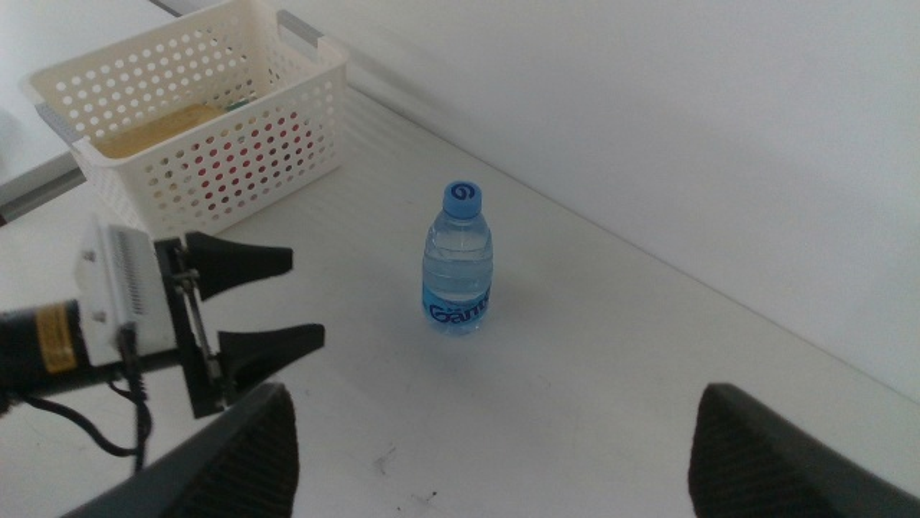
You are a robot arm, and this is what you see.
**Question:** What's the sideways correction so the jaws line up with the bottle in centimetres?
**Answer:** 0.8 cm left.

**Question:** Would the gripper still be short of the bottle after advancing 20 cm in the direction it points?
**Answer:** Yes.

